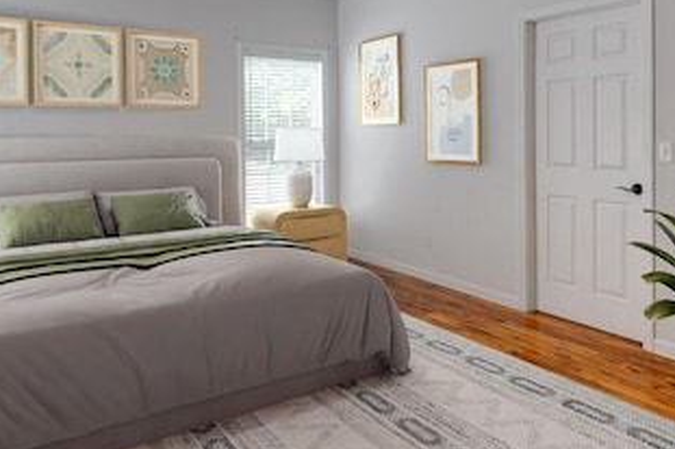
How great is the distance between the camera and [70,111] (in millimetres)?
4358

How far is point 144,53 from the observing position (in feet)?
15.0

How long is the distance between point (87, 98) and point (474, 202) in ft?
10.0

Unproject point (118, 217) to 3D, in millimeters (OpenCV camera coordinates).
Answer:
(-1472, -61, 3914)

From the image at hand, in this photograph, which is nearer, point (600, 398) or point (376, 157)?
point (600, 398)

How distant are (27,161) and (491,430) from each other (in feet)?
11.4

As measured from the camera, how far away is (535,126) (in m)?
4.20

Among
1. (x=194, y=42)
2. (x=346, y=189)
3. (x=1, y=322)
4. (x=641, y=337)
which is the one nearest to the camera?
(x=1, y=322)

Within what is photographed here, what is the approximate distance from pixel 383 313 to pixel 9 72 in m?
3.15

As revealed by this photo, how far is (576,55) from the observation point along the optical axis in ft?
12.7

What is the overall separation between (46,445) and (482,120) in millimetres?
3465

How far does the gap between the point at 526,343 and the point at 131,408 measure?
2.33 metres

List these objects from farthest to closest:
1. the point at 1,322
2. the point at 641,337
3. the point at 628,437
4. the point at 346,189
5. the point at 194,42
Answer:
the point at 346,189, the point at 194,42, the point at 641,337, the point at 628,437, the point at 1,322

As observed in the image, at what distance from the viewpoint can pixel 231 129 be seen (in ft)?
16.8

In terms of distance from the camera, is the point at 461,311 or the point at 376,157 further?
the point at 376,157

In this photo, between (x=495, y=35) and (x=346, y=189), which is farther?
(x=346, y=189)

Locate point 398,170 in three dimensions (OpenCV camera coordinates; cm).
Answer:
(52, -51, 528)

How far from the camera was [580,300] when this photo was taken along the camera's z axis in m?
4.10

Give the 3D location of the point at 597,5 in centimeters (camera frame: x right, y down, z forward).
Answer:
(158, -136, 362)

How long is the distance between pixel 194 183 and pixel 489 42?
8.30 feet

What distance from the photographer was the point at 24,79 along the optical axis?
4.09m

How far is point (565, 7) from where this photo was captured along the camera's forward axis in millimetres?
3748

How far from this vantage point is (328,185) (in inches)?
232
